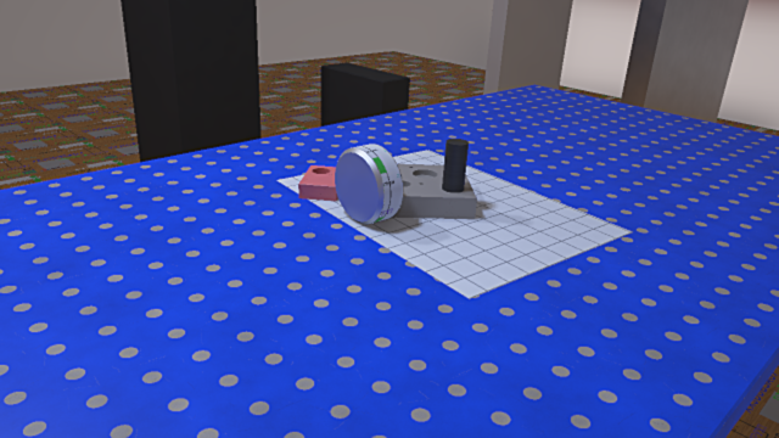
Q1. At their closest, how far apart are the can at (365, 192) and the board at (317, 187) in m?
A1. 0.024

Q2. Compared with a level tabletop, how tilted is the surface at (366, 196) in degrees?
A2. 90

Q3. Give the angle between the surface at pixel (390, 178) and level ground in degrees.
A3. 63

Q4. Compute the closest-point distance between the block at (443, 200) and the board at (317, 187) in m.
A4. 0.052

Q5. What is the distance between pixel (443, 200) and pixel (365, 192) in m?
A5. 0.097

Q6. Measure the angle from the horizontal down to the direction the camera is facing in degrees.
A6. 24

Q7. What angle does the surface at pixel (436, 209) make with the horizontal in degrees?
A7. 90

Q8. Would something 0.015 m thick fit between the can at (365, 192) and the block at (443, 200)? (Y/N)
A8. N

